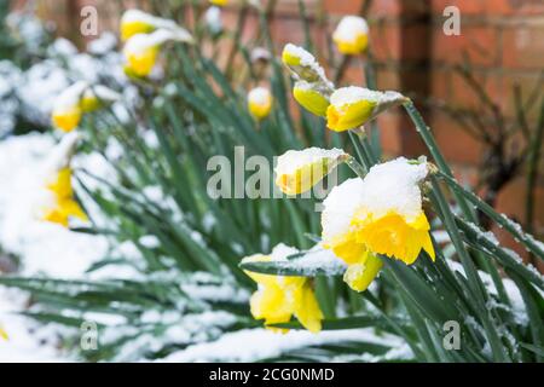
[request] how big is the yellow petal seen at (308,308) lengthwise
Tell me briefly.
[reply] My estimate is 3.6 centimetres.
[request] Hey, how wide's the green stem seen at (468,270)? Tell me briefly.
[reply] roughly 0.7 centimetres
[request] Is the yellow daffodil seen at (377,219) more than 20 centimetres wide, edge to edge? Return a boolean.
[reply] False
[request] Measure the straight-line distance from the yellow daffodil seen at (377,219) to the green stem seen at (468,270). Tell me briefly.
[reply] About 12.8 centimetres.
